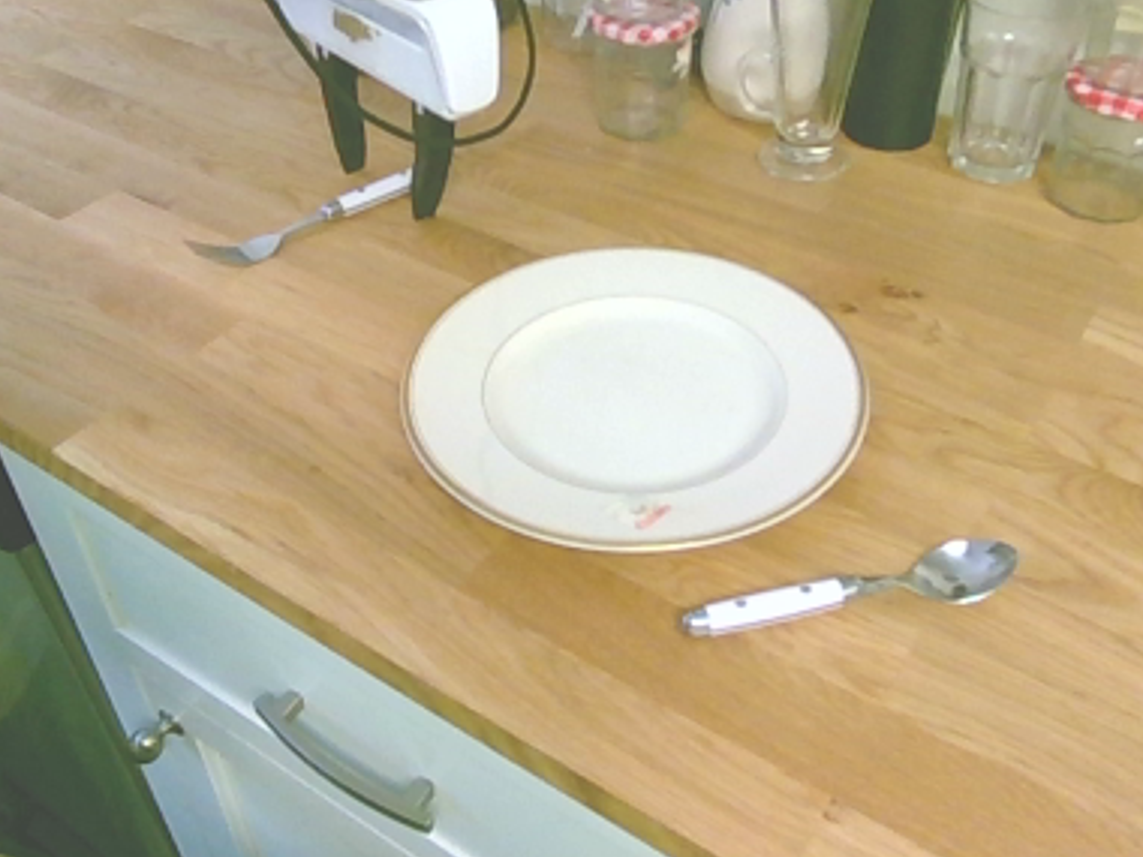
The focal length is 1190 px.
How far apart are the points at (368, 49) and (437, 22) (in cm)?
9.3
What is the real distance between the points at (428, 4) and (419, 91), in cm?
6.7
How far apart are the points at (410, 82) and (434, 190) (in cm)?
8.7
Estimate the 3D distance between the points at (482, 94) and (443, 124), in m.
0.05
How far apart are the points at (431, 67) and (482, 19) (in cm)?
4.3
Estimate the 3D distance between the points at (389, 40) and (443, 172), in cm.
9.8
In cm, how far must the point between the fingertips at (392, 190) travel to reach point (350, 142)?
4.7
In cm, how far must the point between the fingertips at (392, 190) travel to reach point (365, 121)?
5.4
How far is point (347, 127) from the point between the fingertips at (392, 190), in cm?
5.4
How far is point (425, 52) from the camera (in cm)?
71.9
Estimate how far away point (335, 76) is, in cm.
82.3
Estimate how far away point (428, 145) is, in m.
0.77
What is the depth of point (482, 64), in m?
0.72
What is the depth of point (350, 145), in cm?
85.4
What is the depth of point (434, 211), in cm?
82.0
